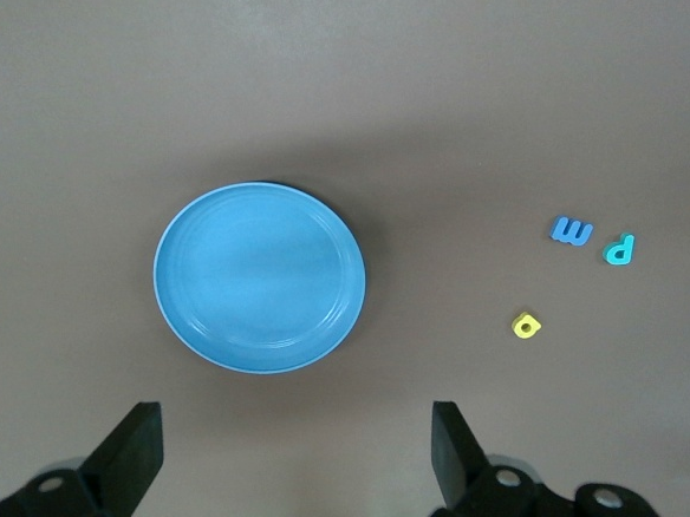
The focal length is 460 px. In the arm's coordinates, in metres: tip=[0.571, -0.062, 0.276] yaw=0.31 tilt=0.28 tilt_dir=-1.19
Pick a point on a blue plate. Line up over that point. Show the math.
Blue plate: at (259, 272)
Going straight down, the gripper lands at: (308, 202)
Error right in the image ≈ -0.050 m
Error up in the image ≈ -0.072 m
Image right, in the arm's axes = (cos(yaw), sin(yaw)) = (cos(0.31), sin(0.31)) = (0.952, 0.305)
Image up, in the arm's axes = (-sin(yaw), cos(yaw)) = (-0.305, 0.952)
Move = error right · image right + error up · image up = -0.050 · (0.952, 0.305) + (-0.072) · (-0.305, 0.952) = (-0.026, -0.084) m
New position = tip + move = (0.571, -0.062) + (-0.026, -0.084) = (0.545, -0.146) m
Distance to move = √((-0.026)² + (-0.084)²) = 0.088 m
Lined up already (within 0.02 m)? 0.088 ≥ 0.02, so no
